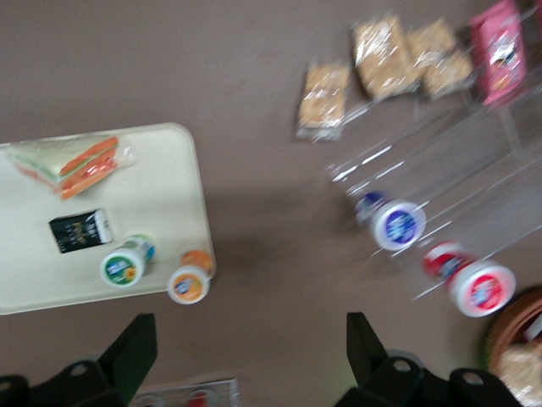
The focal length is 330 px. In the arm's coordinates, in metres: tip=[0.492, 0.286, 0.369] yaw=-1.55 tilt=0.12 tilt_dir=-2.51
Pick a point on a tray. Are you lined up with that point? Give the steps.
Tray: pixel (153, 197)
Going straight down, the gripper lands at: (253, 184)
Error right in the picture ≈ -0.157 m
Error up in the picture ≈ -0.015 m
Picture right, in the arm's axes = (cos(yaw), sin(yaw)) = (cos(-1.55), sin(-1.55)) = (0.021, -1.000)
Picture up, in the arm's axes = (-sin(yaw), cos(yaw)) = (1.000, 0.021)
Move = error right · picture right + error up · picture up = -0.157 · (0.021, -1.000) + (-0.015) · (1.000, 0.021) = (-0.018, 0.157) m
Goal = tip + move = (0.492, 0.286) + (-0.018, 0.157) = (0.474, 0.443) m
Distance to move = √((-0.018)² + 0.157²) = 0.158 m
Lined up (within 0.02 m)? 0.158 ≥ 0.02, so no
